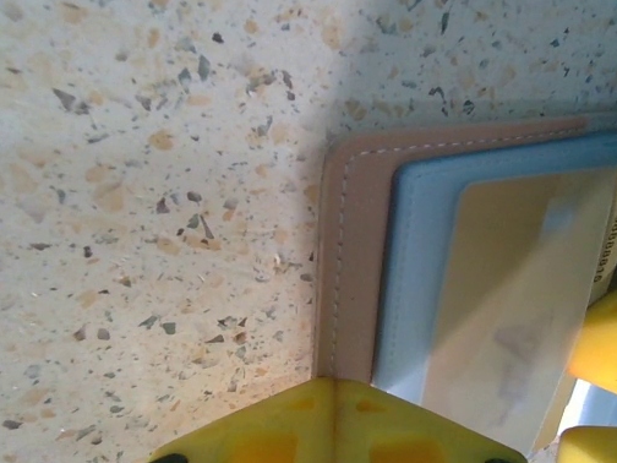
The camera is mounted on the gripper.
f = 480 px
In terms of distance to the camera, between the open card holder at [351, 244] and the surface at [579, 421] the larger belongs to the surface at [579, 421].
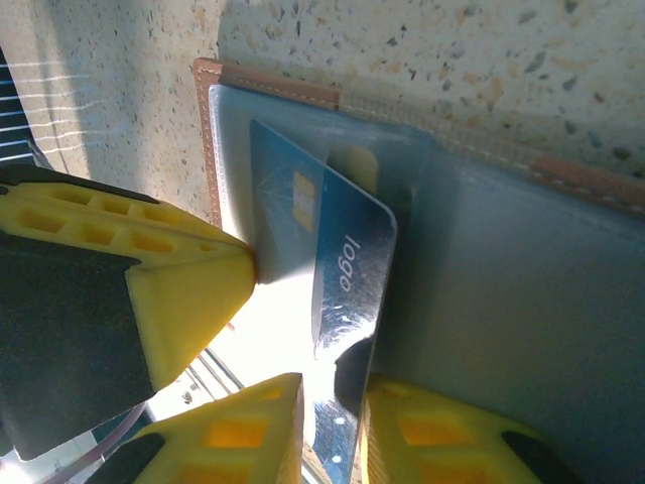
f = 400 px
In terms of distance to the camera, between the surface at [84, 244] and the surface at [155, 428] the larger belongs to the surface at [84, 244].
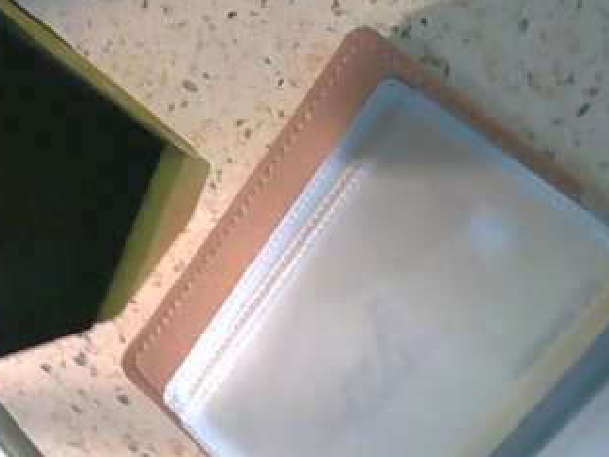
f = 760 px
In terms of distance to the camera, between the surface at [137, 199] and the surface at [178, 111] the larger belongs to the surface at [178, 111].
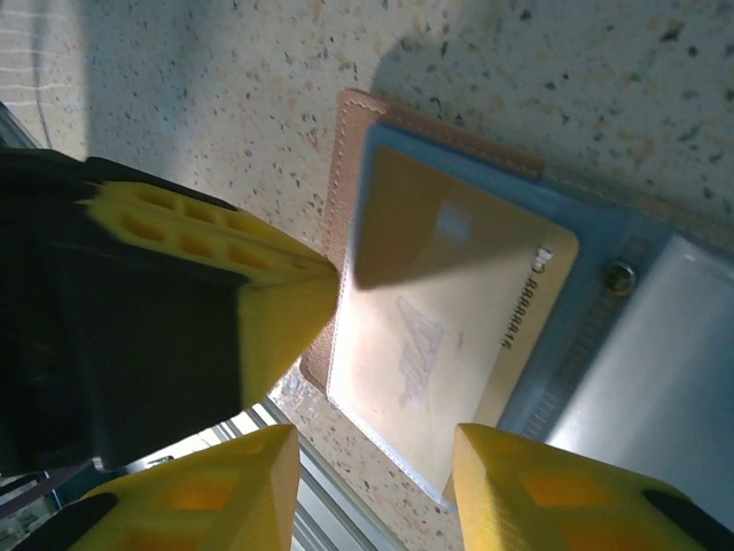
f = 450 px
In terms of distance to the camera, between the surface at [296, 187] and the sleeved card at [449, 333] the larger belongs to the surface at [296, 187].
